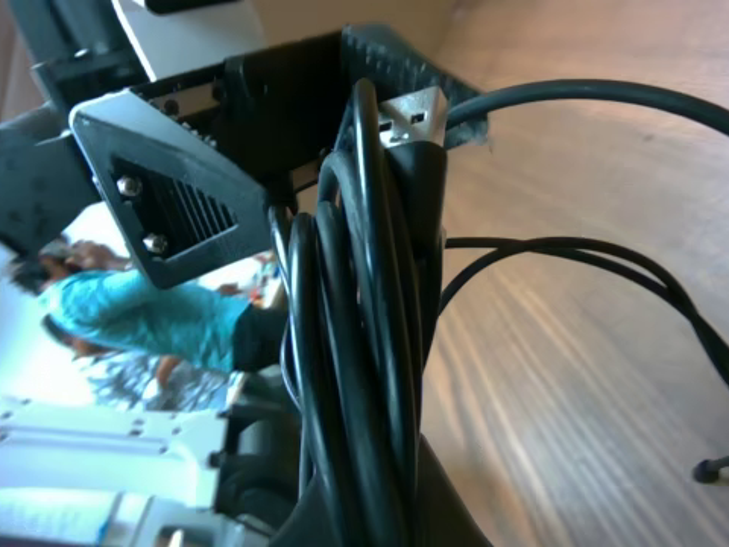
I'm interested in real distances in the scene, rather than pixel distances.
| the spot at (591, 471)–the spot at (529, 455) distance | 2.0in |
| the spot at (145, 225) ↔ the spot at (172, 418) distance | 11.4in |
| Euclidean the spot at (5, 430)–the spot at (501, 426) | 13.9in |
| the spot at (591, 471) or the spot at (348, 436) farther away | the spot at (591, 471) |
